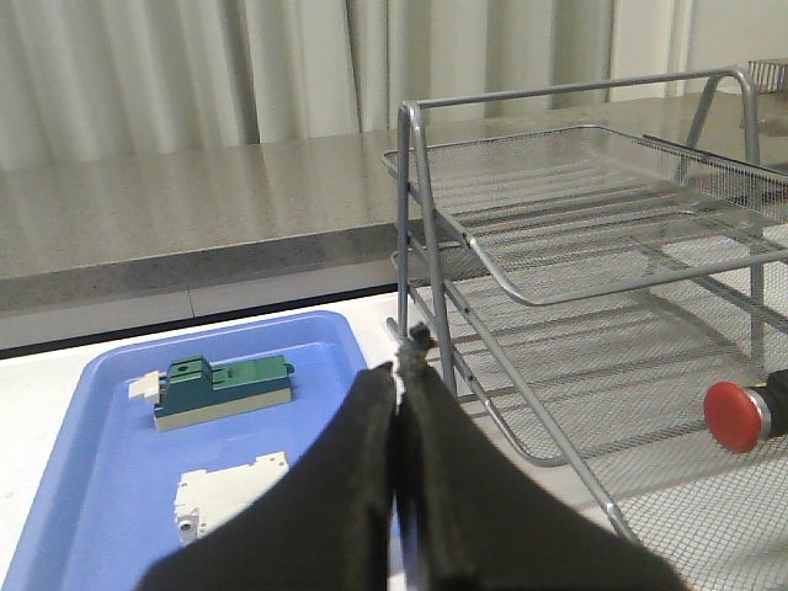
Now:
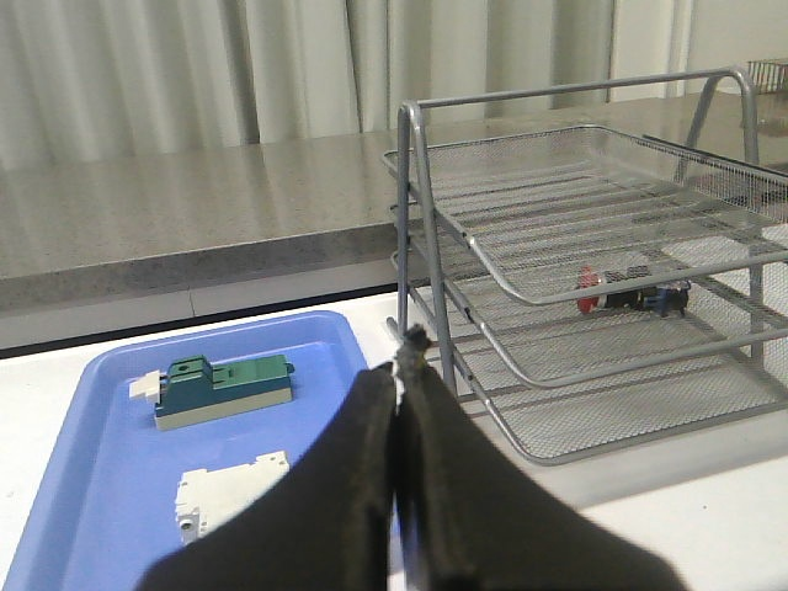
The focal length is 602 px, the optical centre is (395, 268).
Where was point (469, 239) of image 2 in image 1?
[469, 239]
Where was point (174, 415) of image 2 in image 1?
[173, 416]
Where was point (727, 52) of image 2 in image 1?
[727, 52]
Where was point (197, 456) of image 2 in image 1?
[197, 456]
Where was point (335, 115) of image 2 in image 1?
[335, 115]
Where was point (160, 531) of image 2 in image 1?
[159, 532]
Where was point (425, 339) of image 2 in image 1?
[428, 338]
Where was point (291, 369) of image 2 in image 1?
[290, 370]
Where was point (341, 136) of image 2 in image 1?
[341, 135]
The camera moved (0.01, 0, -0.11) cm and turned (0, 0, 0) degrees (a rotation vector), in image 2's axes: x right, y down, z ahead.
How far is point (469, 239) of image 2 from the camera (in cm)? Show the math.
In image 1: (469, 239)
Lens distortion: small
Without the rotation = (469, 239) rotated by (0, 0, 0) degrees = (469, 239)
Disparity in x = 469 - 469 = 0 px, too small to triangulate
Estimated depth: about 40.1 cm
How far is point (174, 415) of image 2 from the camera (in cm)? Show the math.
In image 1: (173, 416)
Lens distortion: small
Without the rotation = (173, 416) rotated by (0, 0, 0) degrees = (173, 416)
Disparity in x = 173 - 174 = -1 px, too small to triangulate
Estimated depth: about 53.1 cm
